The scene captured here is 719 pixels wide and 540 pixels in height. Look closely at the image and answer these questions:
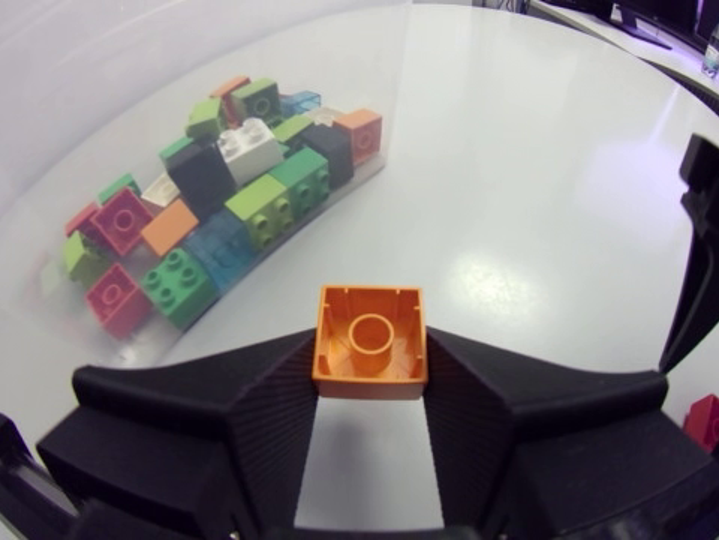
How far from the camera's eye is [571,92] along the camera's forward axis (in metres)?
0.322

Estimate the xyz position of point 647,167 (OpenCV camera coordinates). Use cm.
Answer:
(28.5, -9.5, 23.4)

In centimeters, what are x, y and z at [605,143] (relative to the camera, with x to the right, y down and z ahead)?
(24.6, -12.2, 25.6)

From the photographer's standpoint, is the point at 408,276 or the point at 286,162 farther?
the point at 408,276

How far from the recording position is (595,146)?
25.2 cm

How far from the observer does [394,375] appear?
0.107 meters

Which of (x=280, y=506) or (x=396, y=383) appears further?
(x=396, y=383)

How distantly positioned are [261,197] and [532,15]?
52.94 inches

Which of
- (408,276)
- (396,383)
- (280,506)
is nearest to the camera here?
(280,506)

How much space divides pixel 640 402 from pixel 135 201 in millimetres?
151

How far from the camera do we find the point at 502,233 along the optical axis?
19.6 centimetres

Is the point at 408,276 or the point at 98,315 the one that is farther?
the point at 408,276

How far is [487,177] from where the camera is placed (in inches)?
8.93

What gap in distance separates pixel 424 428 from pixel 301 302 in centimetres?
8.9

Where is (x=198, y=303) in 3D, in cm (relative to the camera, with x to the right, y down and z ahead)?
(-8.6, 1.9, 16.6)

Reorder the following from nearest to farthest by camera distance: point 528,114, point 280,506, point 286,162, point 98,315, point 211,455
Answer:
point 211,455 → point 280,506 → point 98,315 → point 286,162 → point 528,114

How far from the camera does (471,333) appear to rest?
160 millimetres

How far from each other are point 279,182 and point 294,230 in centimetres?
4.1

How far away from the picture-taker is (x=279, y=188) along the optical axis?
167 mm

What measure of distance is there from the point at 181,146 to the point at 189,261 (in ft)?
0.193

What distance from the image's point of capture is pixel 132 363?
149mm

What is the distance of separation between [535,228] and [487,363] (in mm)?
164

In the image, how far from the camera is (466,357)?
7.0 centimetres
